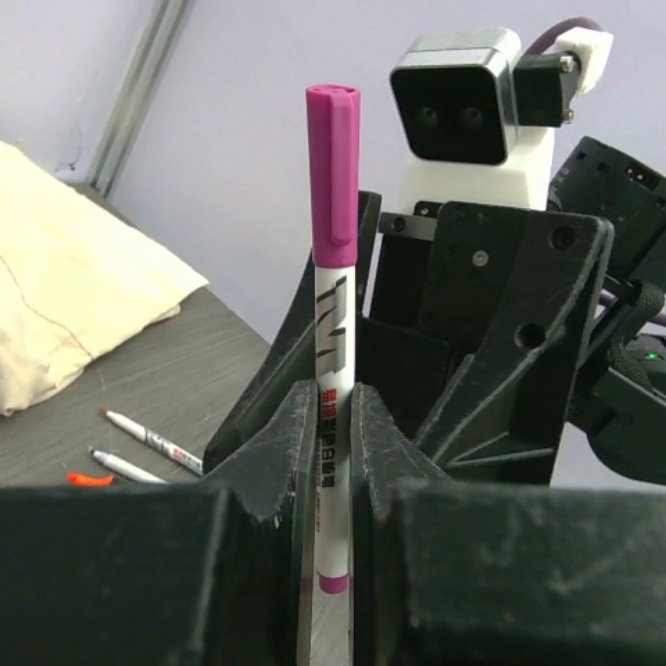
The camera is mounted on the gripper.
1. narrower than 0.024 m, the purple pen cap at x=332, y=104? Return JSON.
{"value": true}
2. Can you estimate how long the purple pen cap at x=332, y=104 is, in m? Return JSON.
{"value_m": 0.04}
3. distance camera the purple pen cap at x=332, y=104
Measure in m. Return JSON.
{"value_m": 0.12}
